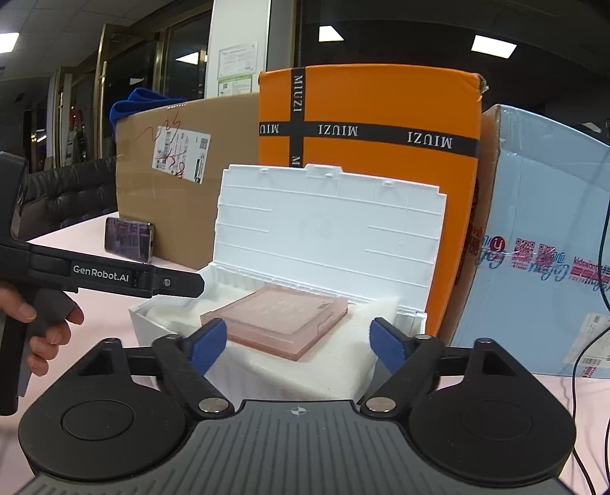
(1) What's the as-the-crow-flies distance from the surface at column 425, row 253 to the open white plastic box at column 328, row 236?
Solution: 81 millimeters.
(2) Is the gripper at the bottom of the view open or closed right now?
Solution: It is open.
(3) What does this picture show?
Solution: It shows a black gripper in front of an open white box holding a pink case, with several large boxes behind it and a hand-held black device at the left.
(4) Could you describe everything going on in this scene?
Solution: An open white box with a pink translucent case resting on white padding sits on a table with a pale pink covering. Behind it stand large brown, orange and light blue boxes, along with a phone-like device. A black gripper fills the foreground, and a hand at the left holds another black device labelled GenRobot.AI.
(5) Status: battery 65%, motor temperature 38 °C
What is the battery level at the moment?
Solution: The battery is at 65%.
